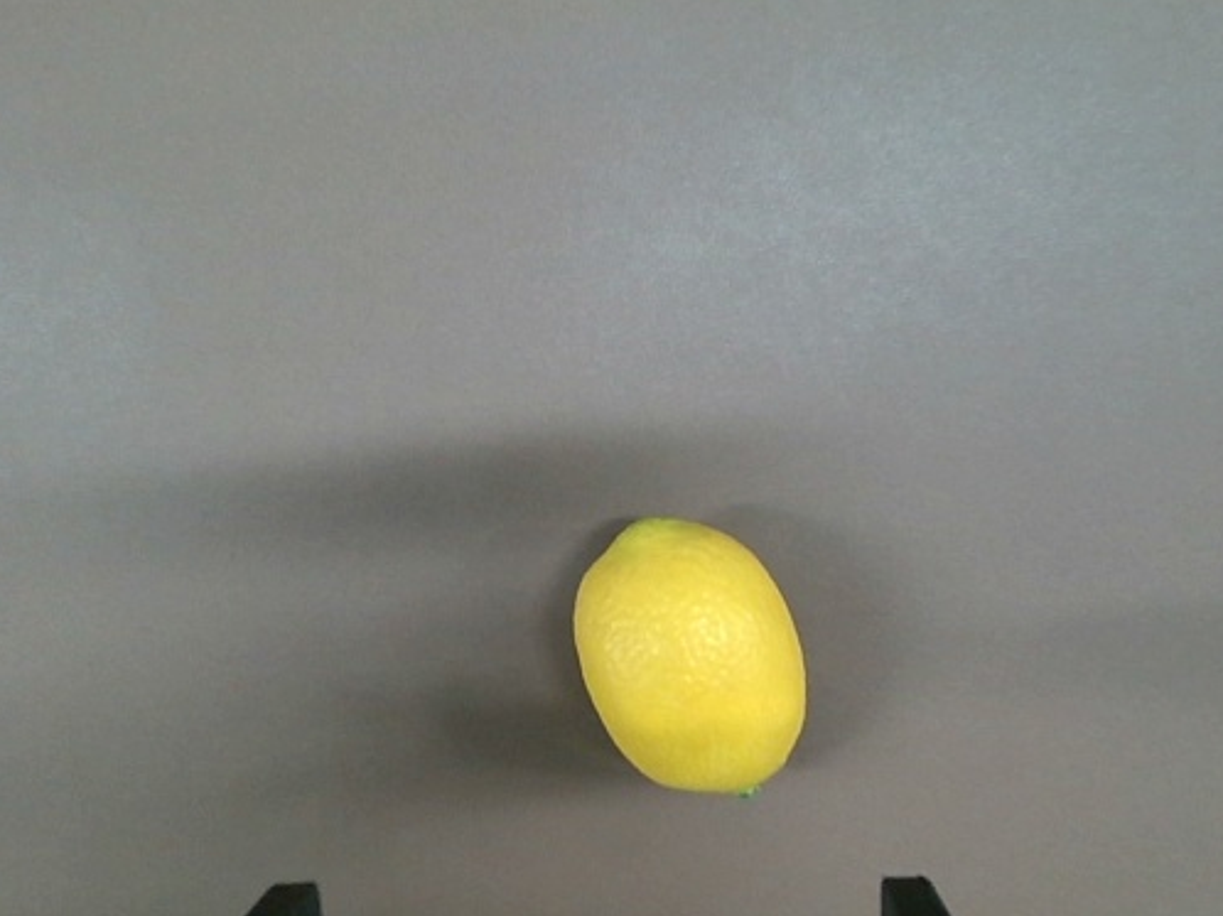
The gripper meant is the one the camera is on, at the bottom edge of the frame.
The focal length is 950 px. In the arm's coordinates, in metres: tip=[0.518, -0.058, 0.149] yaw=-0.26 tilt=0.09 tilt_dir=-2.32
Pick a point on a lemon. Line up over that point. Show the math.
Lemon: pixel (686, 634)
Spot straight below the gripper: (640, 686)
Error right in the picture ≈ 0.013 m
Error up in the picture ≈ 0.014 m
Picture right, in the arm's axes = (cos(yaw), sin(yaw)) = (cos(-0.26), sin(-0.26)) = (0.966, -0.257)
Picture up, in the arm's axes = (-sin(yaw), cos(yaw)) = (0.257, 0.966)
Move = error right × picture right + error up × picture up = 0.013 × (0.966, -0.257) + 0.014 × (0.257, 0.966) = (0.016, 0.010) m
Goal = tip + move = (0.518, -0.058) + (0.016, 0.010) = (0.534, -0.048) m
Length of the move = √(0.016² + 0.010²) = 0.019 m
Already lined up (within 0.02 m)? 0.019 < 0.02, so yes
